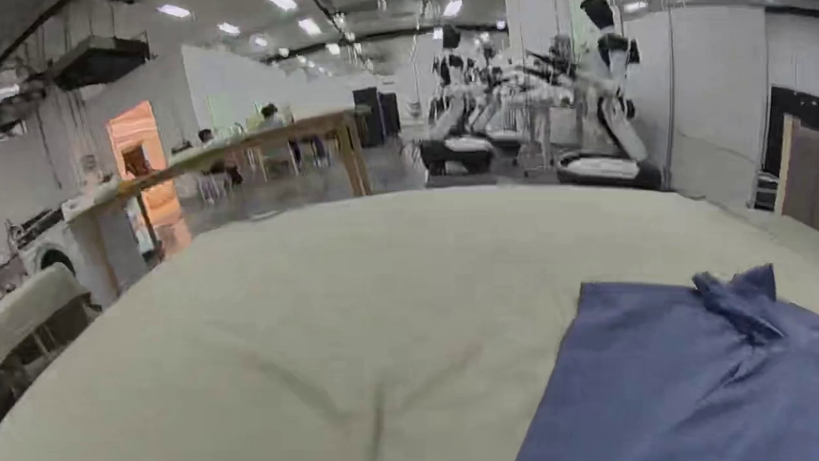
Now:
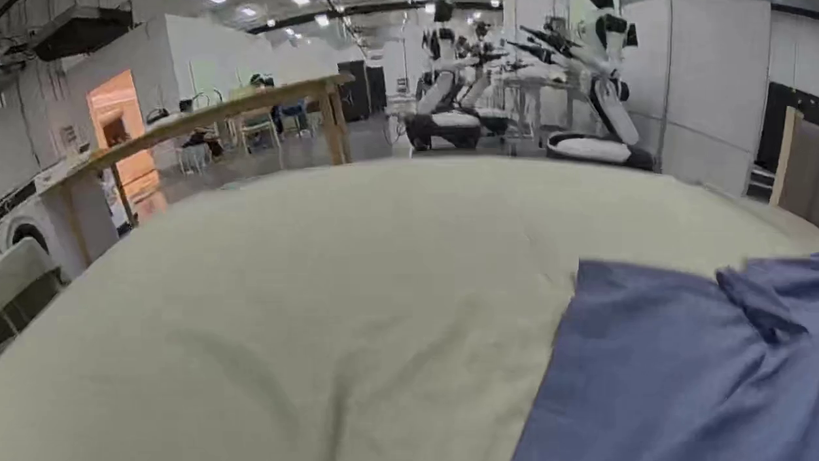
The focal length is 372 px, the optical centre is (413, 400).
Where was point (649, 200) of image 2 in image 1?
[651, 221]
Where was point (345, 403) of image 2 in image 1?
[379, 411]
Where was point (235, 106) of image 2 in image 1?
[255, 139]
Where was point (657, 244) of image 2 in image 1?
[659, 262]
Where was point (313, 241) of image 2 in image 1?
[341, 270]
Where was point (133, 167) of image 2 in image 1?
[156, 196]
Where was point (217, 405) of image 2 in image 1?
[264, 415]
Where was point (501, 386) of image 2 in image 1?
[513, 395]
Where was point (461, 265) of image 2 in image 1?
[477, 290]
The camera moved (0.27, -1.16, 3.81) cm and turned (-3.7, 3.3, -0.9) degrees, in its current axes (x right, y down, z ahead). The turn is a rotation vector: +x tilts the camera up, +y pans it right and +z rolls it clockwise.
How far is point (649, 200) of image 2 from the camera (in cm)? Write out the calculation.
Match in image 1: (651, 221)
Lens distortion: too large to triangulate
Estimated depth: about 56.0 cm
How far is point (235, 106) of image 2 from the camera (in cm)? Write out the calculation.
Match in image 1: (255, 139)
Lens distortion: too large to triangulate
Estimated depth: about 112.2 cm
